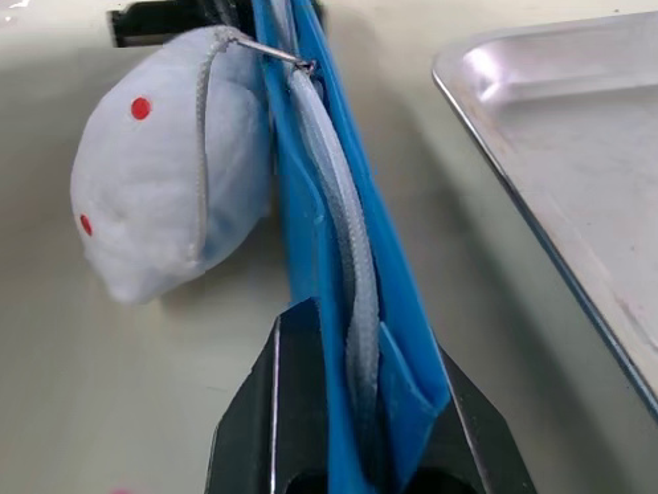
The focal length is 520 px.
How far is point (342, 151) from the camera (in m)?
0.09
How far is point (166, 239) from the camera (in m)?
0.14
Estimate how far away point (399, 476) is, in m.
0.06
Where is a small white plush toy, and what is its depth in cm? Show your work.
Location: (141, 201)
Edge pixels: (120, 80), (233, 249)
Size in pixels = sqrt((233 - 120)^2 + (249 - 80)^2) = 203 px
Physical size: about 5.7 cm
Distance from the camera = focal length * physical size / size in pixels = 520 * 5.7 / 203 = 14.6 cm
